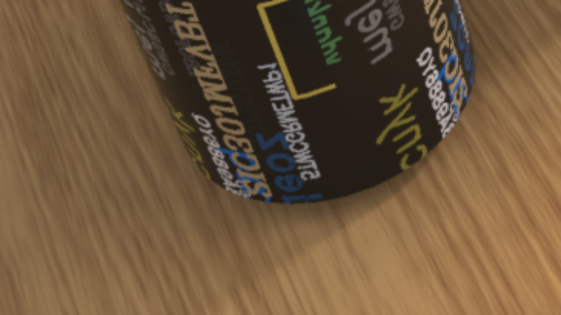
[request] Pixel (254, 152) is how far from the camera?
[reply] 48.3cm
[request] If I'm looking through this camera, how far away is pixel (334, 59)?
[reply] 46.0cm
[request] Find the distance between pixel (334, 59) and pixel (500, 59).
[reply] 7.1cm
